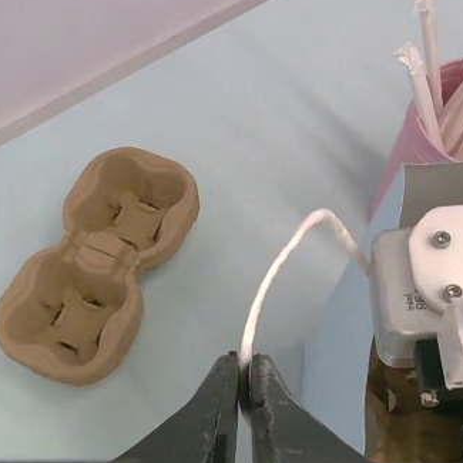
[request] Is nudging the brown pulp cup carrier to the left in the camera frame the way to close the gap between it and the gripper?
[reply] No.
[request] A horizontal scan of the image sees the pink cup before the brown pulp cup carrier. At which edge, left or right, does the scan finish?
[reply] Left.
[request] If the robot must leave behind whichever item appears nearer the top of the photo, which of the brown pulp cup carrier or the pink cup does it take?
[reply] The brown pulp cup carrier.
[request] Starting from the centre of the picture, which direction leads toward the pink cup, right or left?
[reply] Right.
